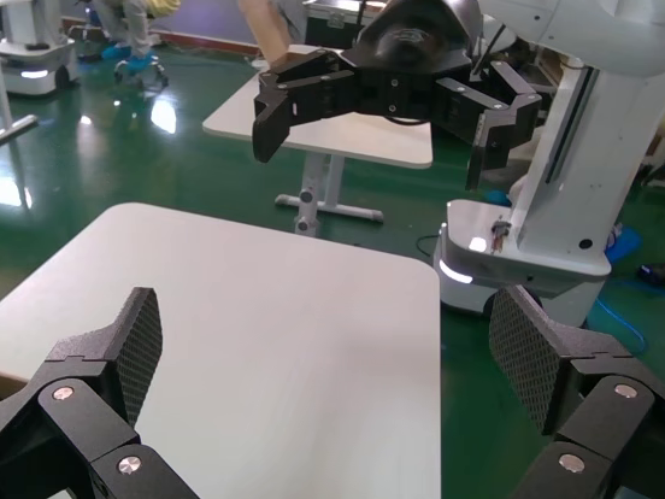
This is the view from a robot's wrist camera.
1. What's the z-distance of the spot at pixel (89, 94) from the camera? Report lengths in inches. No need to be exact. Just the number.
144
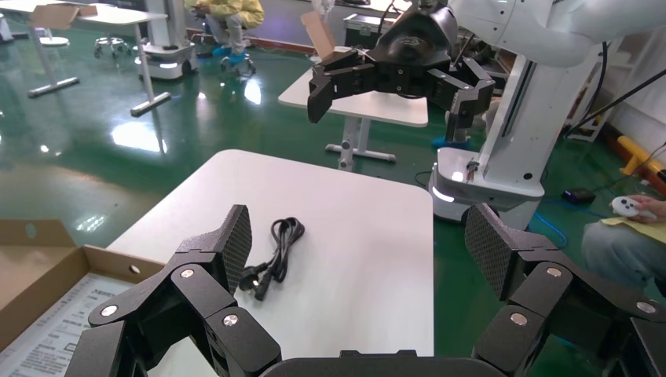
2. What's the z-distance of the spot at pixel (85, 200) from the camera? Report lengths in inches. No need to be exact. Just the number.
72
